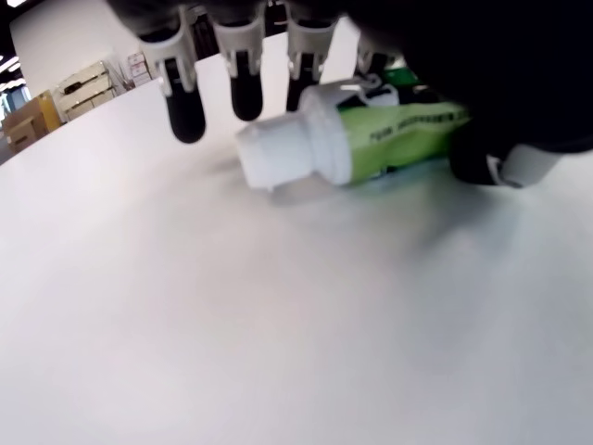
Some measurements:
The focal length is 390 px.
(1) I want to know how far point [94, 33] is from point [386, 104].
A. 6.3 m
B. 9.5 m
Solution: A
(2) Depth reading at point [94, 33]?
A. 4.8 m
B. 2.4 m
C. 9.6 m
D. 19.2 m
Solution: A
(3) what is distance between point [89, 79] and point [82, 33]
A. 0.4 m
B. 0.8 m
C. 1.5 m
D. 0.2 m
Solution: B
(4) In this picture, how far from the camera is point [82, 33]?
A. 2.6 m
B. 1.5 m
C. 4.6 m
Solution: C
(5) How far is point [89, 79] from where the picture was taken?
A. 5.0 m
B. 9.9 m
Solution: A
